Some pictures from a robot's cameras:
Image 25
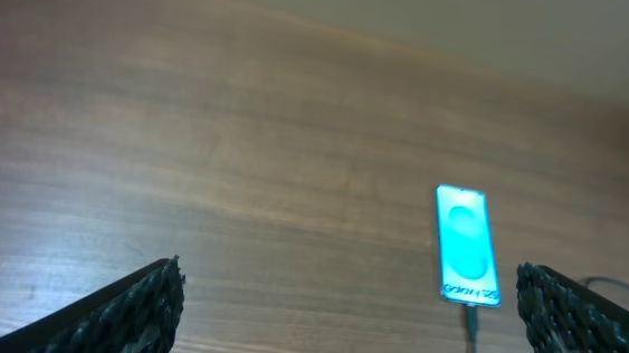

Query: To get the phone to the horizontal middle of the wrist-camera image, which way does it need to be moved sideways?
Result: left
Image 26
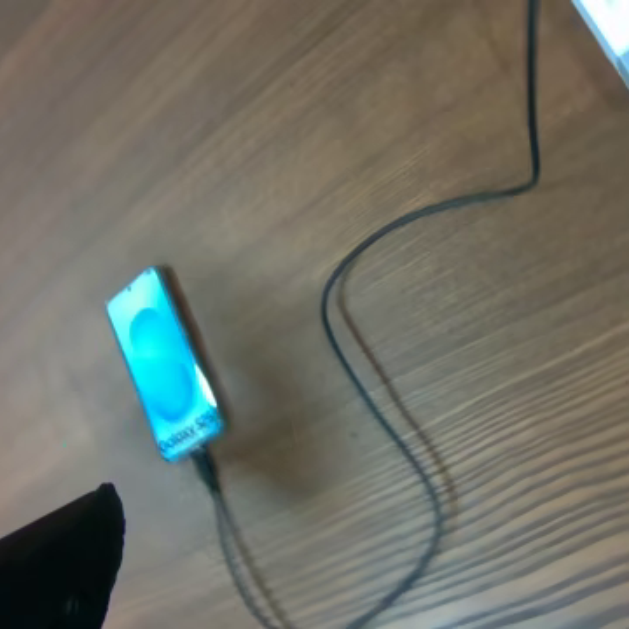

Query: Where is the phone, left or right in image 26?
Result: left
